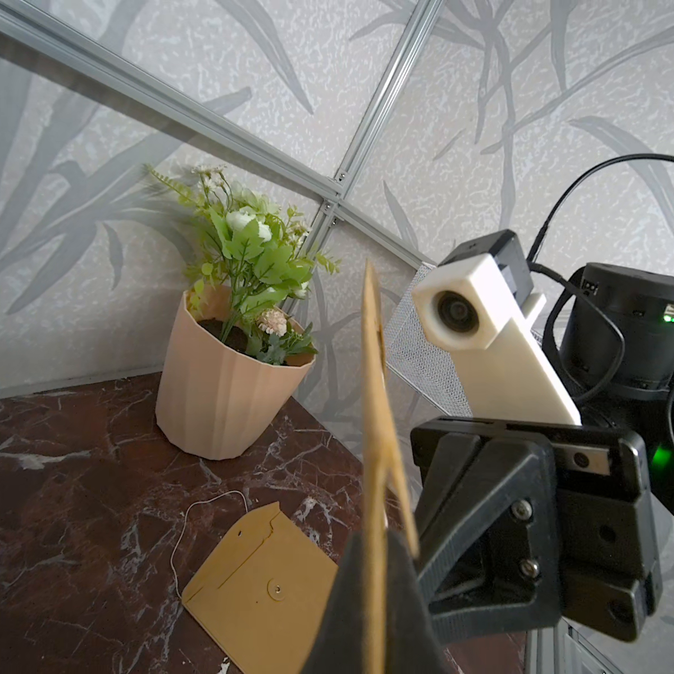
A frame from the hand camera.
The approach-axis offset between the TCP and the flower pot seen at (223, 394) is 0.341m.
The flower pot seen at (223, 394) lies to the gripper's left.
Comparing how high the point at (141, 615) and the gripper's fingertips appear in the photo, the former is lower.
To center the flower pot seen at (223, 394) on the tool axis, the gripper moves 0.197m to the left and 0.196m down.
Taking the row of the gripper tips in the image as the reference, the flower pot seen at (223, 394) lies above it.
